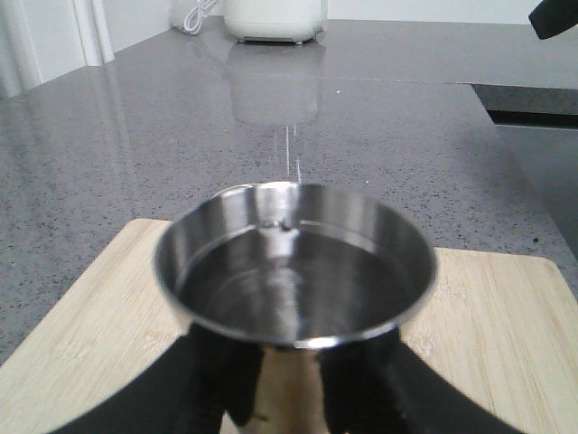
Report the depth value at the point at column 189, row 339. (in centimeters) 7.6
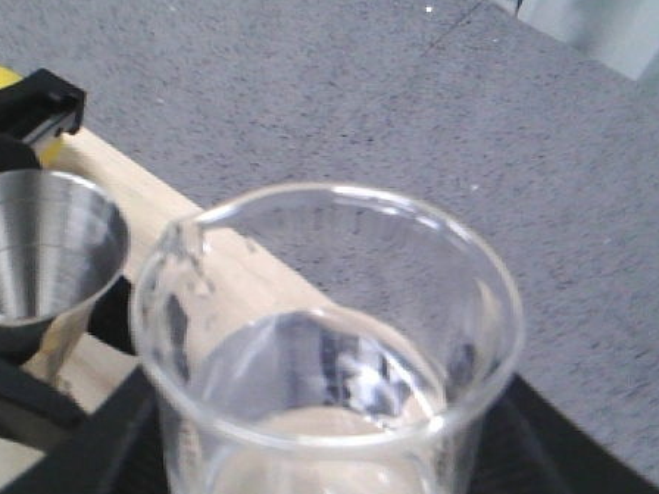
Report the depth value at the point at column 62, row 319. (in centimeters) 16.8
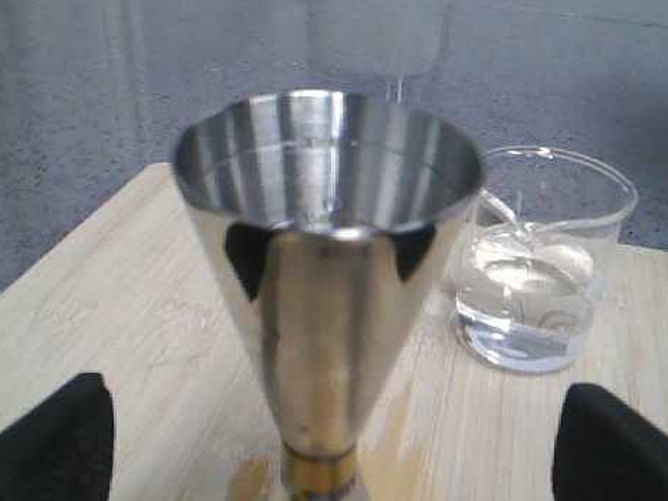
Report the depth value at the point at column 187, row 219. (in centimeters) 30.4
